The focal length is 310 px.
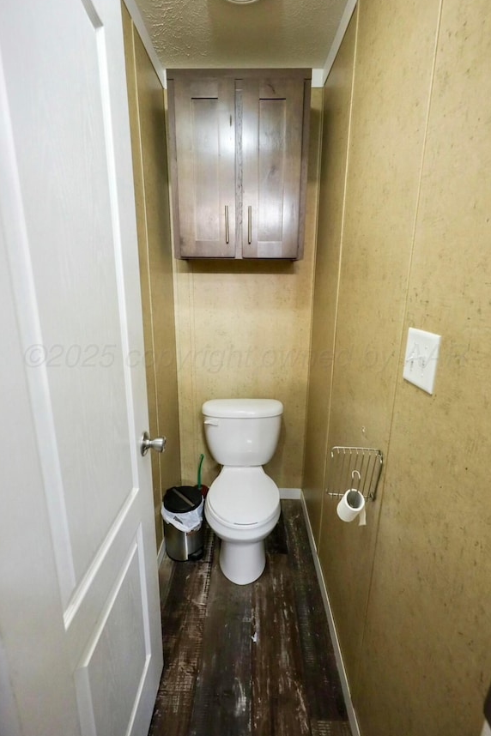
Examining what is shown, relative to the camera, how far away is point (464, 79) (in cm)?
51

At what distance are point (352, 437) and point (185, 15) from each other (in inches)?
66.8

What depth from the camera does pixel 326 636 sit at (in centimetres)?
131

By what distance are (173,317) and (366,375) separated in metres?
1.18

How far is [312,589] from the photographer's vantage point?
4.92 feet

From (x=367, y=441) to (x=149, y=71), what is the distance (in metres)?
1.75

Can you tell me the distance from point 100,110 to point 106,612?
1.09 meters

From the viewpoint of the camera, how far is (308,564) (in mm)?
1637

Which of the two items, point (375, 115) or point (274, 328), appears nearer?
point (375, 115)

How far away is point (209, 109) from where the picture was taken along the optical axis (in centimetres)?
132

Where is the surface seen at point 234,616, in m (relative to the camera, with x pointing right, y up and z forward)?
(-0.05, -1.08, 1.38)

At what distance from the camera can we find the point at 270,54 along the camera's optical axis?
1.33m

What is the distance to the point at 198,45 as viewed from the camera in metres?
1.27

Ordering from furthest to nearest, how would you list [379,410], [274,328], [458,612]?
1. [274,328]
2. [379,410]
3. [458,612]

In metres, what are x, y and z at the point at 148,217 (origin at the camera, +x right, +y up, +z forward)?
(-0.43, 0.68, 1.34)

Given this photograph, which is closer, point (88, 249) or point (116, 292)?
point (88, 249)

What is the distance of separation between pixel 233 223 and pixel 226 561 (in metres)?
1.64

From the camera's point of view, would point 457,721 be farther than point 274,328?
No

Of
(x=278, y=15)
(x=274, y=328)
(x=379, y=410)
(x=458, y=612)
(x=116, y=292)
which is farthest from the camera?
(x=274, y=328)

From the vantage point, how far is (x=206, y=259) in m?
1.67

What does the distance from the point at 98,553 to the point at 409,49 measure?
4.32ft

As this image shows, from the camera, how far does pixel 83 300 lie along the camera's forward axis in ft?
1.92

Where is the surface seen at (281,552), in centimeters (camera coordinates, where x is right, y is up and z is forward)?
(20, -99, 170)
